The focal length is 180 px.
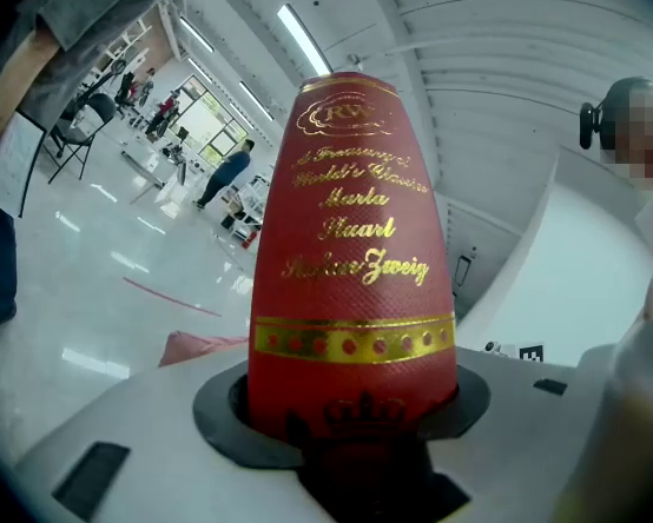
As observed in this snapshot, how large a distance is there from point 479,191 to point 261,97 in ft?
14.831

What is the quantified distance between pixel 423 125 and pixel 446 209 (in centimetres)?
135.2

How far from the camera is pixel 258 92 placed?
2.850m

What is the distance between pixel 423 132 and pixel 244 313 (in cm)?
277.7

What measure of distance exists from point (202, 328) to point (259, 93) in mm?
4503

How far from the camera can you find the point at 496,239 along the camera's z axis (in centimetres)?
184.4

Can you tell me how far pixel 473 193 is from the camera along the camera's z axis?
5.469 ft

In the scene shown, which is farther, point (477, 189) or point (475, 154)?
point (477, 189)

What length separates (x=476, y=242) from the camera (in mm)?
2263

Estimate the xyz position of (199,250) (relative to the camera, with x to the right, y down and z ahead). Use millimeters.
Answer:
(-1732, -131, 2189)

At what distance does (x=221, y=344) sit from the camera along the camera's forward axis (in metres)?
0.617

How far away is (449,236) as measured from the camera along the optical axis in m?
2.743

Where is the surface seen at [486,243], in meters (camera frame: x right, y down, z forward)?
(2.408, -0.245, 2.092)

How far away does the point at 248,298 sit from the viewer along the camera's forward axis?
2285 mm

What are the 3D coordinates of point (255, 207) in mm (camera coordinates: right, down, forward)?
(-1533, -1125, 3596)

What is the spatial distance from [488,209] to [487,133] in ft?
3.126

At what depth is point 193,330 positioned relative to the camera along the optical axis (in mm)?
1244

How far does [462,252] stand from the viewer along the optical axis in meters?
2.787

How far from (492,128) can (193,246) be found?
3547 millimetres
